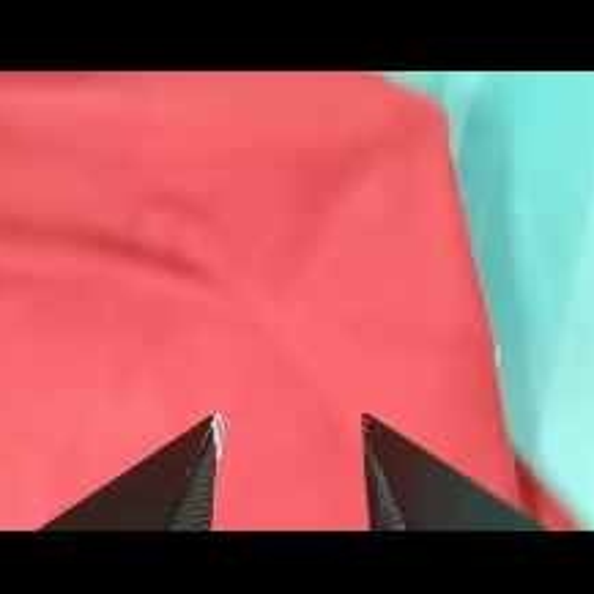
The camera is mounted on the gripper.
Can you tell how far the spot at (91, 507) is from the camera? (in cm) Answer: The estimated depth of the spot at (91, 507) from the camera is 11.0 centimeters.
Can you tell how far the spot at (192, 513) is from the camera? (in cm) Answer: The estimated depth of the spot at (192, 513) from the camera is 13.6 centimeters.
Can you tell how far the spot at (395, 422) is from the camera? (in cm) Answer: The estimated depth of the spot at (395, 422) from the camera is 30.2 centimeters.
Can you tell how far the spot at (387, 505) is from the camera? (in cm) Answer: The estimated depth of the spot at (387, 505) from the camera is 13.6 centimeters.
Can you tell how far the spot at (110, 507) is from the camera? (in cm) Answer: The estimated depth of the spot at (110, 507) from the camera is 11.0 centimeters.
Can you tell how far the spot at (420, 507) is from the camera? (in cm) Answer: The estimated depth of the spot at (420, 507) from the camera is 11.5 centimeters.
